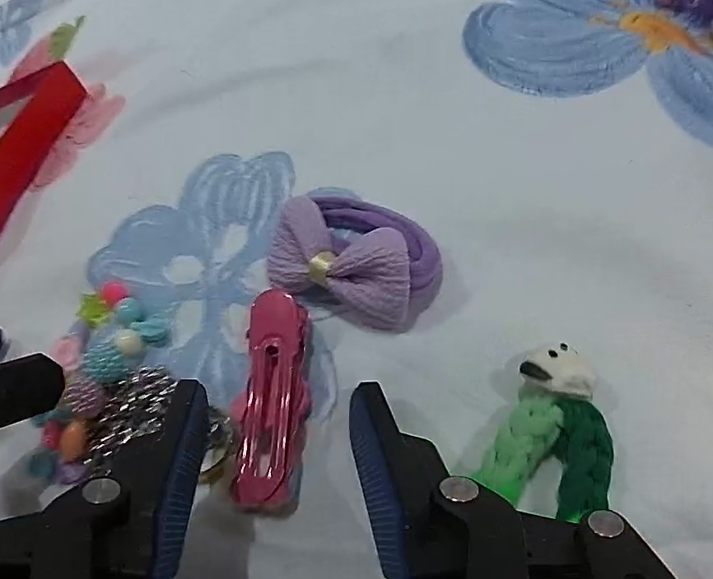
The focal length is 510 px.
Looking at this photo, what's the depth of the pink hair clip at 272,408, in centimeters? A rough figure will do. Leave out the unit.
13

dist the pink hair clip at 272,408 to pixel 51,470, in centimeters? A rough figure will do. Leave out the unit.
8

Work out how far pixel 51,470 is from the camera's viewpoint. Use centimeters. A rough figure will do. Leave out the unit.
13

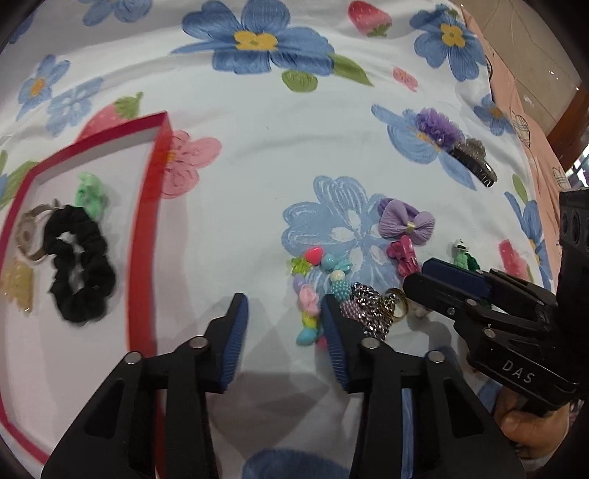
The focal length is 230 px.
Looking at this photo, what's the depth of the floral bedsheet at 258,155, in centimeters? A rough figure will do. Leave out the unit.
17

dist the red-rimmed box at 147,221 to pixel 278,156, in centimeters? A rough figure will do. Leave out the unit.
11

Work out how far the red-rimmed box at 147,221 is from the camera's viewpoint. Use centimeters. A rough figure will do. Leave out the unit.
12

